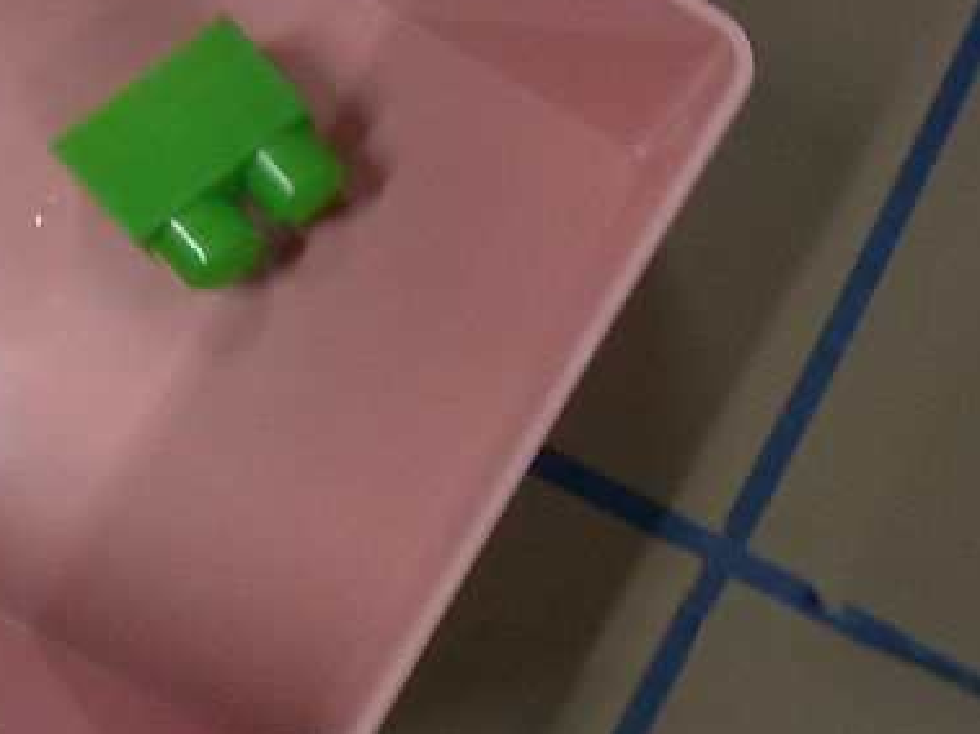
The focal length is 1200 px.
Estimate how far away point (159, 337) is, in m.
0.363
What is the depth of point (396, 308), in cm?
37.1
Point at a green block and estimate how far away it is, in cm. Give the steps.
Position in the image: (208, 130)
Edge pixels: (124, 229), (294, 89)
Span in the image = √((294 − 124)² + (229 − 89)²) = 220 px
True span ≈ 6.1 cm
Depth = focal length × true span / span in the image = 1200 × 6.1 / 220 = 33.3 cm
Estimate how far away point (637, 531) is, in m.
0.373
